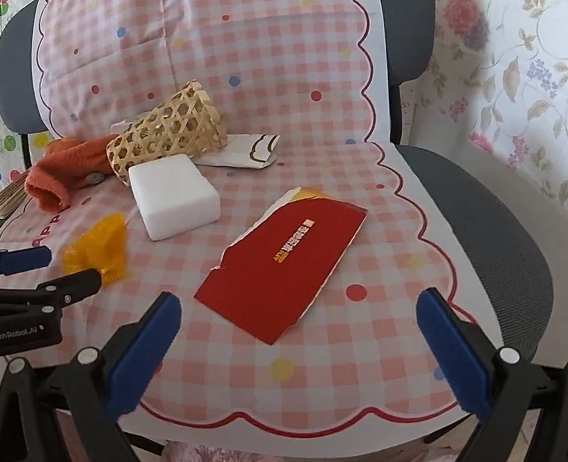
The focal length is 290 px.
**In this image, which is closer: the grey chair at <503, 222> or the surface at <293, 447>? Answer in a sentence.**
That's the surface at <293, 447>.

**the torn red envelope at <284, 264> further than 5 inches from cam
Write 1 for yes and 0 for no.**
1

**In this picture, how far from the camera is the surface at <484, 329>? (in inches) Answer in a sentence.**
That's 6.3 inches.

